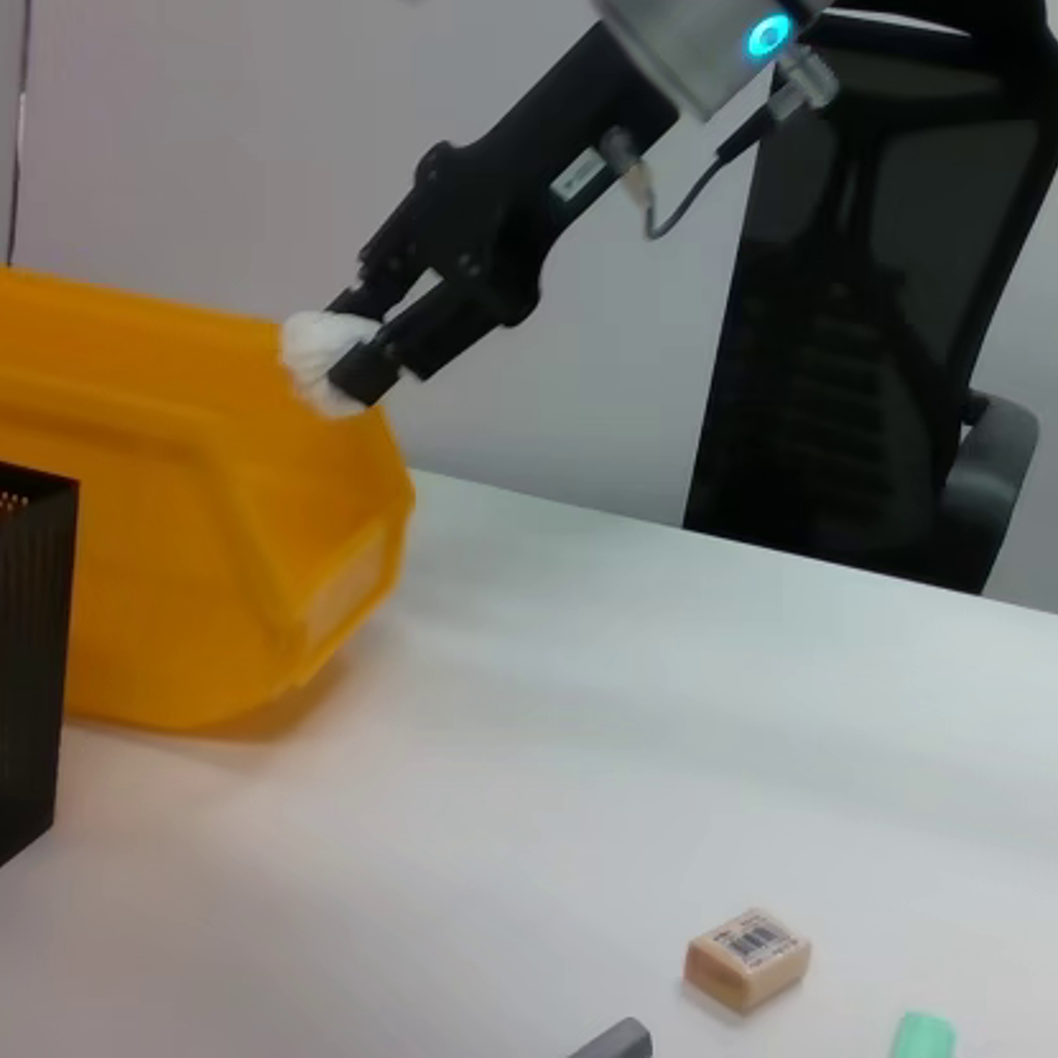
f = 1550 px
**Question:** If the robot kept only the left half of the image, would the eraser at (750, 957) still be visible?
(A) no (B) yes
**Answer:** A

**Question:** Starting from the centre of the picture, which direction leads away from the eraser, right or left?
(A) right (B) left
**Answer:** B

